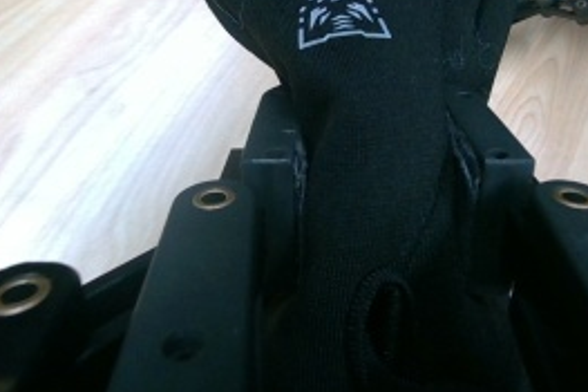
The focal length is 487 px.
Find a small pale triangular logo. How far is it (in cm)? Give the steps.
Position in the image: (343, 17)
Opposite edges: (301, 15), (373, 5)
Span in pixels = sqrt((373 - 301)^2 + (15 - 5)^2) = 73 px
Physical span ≈ 1.5 cm
Depth = focal length * physical span / span in pixels = 487 * 1.5 / 73 = 10.0 cm
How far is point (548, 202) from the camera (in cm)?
7.6
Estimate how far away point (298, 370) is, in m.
0.080
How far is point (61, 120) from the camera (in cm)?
25.8
